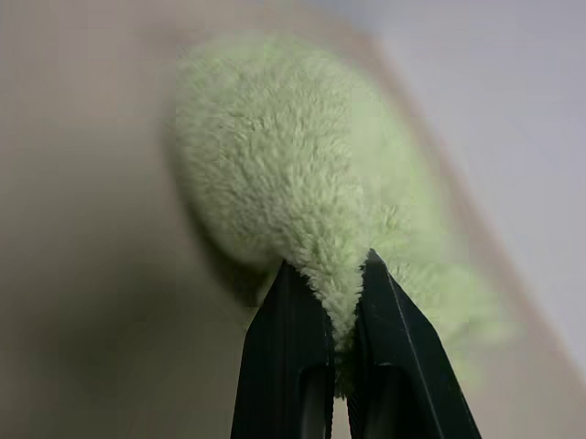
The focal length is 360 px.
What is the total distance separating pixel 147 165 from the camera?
10.9cm

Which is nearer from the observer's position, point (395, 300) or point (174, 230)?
point (395, 300)

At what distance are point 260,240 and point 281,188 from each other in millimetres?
13

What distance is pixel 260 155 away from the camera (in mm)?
82

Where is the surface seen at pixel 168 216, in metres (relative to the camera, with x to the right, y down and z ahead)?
(-0.037, -0.001, 0.106)

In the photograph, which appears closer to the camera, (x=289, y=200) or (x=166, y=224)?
(x=289, y=200)

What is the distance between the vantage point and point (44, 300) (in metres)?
0.09

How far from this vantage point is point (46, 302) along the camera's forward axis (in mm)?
86

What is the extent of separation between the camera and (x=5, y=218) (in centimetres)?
8.6

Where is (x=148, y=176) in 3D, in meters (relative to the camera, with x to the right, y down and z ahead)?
(-0.043, -0.013, 0.108)

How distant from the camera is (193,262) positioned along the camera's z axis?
0.10 m

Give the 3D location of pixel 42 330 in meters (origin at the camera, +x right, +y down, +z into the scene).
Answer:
(-0.058, 0.026, 0.083)

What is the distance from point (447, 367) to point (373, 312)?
1.6 centimetres

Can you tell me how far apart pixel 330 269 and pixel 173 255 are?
2.11 inches

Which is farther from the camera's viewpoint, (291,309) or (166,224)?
(166,224)

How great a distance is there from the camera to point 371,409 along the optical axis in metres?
0.06

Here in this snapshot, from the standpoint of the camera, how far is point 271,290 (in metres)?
0.07

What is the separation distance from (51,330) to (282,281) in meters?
0.06

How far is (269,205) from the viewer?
77 millimetres
